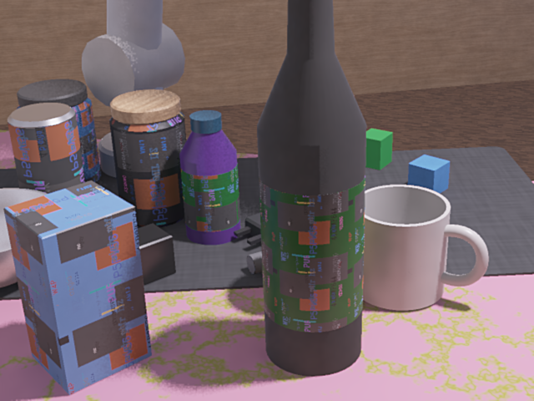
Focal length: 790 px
distance between the box @ [80, 283] and the bottle @ [209, 181] (inches) = 8.7
straight-line distance the cube @ [429, 173] to the mug @ [413, 249] (inches) = 9.1
the cube @ [429, 173] or the mug @ [413, 249] farther away = cube
